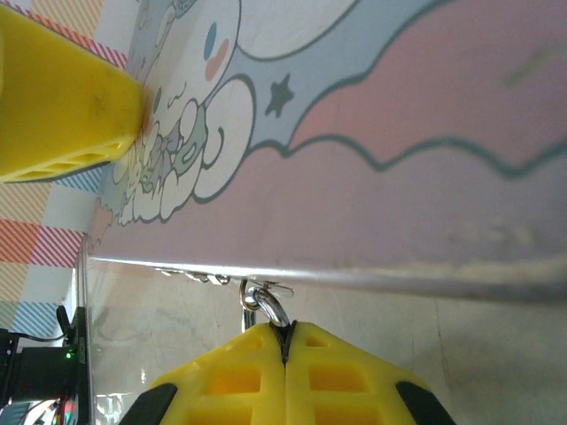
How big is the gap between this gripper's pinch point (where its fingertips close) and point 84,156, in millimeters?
89

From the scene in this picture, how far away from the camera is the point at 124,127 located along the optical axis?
10.6 centimetres

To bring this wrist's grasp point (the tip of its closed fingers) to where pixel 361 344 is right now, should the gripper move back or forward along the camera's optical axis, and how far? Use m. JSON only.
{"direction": "forward", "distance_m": 0.023}

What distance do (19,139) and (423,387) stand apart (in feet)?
0.423

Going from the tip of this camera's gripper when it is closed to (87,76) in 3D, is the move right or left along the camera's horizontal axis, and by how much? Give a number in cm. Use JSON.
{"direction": "left", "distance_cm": 5.8}

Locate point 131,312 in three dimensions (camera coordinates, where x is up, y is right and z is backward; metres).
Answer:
(-0.093, -0.139, -0.327)

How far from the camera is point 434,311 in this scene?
3.87 inches

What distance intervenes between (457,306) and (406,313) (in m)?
0.016

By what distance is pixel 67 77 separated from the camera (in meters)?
0.102

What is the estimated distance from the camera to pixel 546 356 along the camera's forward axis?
0.251 ft

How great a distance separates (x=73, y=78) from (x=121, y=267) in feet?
1.067

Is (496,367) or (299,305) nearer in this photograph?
(496,367)

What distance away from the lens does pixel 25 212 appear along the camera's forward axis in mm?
627

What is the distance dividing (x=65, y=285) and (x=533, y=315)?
2.696ft

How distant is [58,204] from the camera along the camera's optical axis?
0.649m

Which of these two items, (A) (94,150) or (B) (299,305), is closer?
(A) (94,150)

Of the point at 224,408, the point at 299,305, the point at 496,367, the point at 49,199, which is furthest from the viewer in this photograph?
the point at 49,199

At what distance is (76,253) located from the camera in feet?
2.301

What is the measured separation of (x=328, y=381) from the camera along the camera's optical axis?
7.2 cm

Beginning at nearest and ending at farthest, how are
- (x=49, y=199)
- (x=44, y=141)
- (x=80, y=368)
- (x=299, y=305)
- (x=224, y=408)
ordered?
(x=224, y=408) → (x=44, y=141) → (x=299, y=305) → (x=80, y=368) → (x=49, y=199)

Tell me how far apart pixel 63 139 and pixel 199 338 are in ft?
0.466

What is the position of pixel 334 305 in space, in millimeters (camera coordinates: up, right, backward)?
(-34, 20, -129)

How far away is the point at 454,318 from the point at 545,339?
0.067ft

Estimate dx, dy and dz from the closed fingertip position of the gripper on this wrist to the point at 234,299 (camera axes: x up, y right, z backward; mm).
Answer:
(-11, -25, -92)

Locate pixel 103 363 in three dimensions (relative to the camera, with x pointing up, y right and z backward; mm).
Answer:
(-160, -189, -370)

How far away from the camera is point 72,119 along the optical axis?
4.09 inches

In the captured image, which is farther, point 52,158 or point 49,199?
point 49,199
